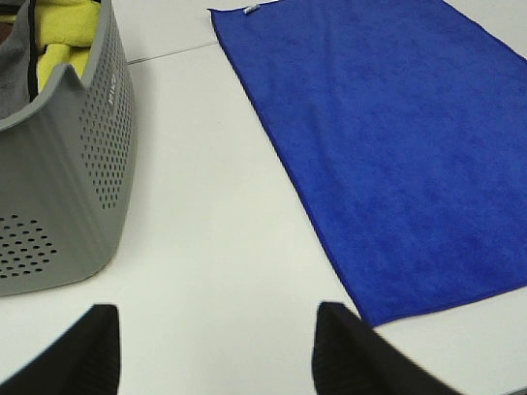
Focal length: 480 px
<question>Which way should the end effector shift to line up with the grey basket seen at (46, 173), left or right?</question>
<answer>Easy: left.</answer>
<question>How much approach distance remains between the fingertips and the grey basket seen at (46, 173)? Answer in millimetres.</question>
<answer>It's 235 millimeters.</answer>
